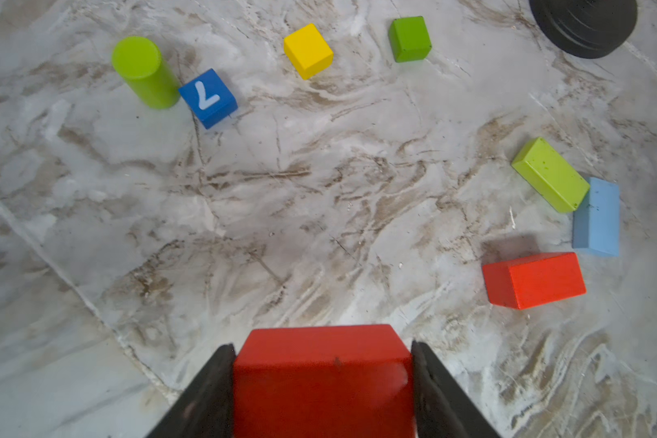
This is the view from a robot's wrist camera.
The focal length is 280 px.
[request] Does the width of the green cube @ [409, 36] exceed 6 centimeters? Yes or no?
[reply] no
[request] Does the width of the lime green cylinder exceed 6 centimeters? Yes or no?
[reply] no
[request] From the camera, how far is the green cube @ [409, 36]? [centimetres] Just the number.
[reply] 23.9
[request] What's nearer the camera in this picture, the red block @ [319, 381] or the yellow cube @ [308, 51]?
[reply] red block
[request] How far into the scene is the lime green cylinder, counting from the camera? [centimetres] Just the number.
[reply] 17.8
